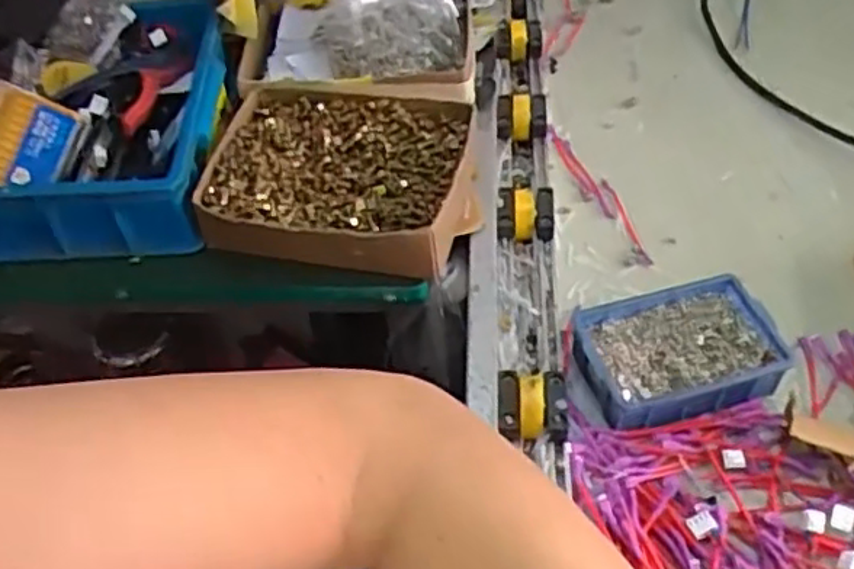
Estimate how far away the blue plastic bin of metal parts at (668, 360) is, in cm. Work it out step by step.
Endpoints: (583, 375), (777, 329)
True size ~ 15.9 cm
Size in pixels = sqrt((777 - 583)**2 + (375 - 329)**2) = 199 px
Focal length ~ 830 px
Distance = focal length * true size / size in pixels = 830 * 15.9 / 199 = 66.3 cm
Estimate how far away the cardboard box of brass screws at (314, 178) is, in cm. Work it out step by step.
Endpoints: (197, 183), (479, 217)
True size ~ 24.5 cm
Size in pixels = sqrt((479 - 197)**2 + (217 - 183)**2) = 284 px
Distance = focal length * true size / size in pixels = 830 * 24.5 / 284 = 71.6 cm
